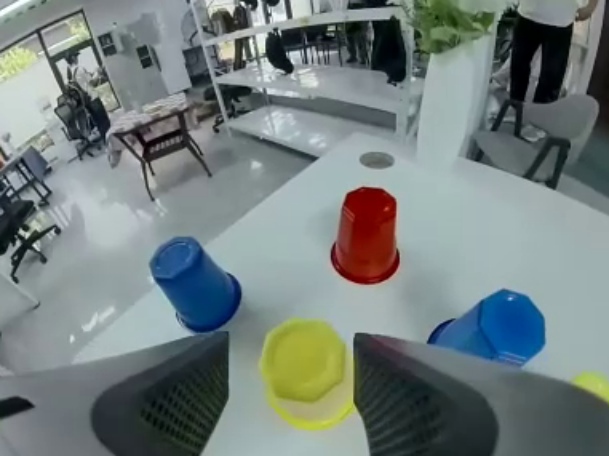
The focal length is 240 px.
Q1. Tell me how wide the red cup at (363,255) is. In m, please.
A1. 0.053

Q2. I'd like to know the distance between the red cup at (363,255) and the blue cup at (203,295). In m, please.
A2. 0.148

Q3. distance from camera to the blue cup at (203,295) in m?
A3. 0.197

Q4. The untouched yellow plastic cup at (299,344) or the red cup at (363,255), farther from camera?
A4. red cup

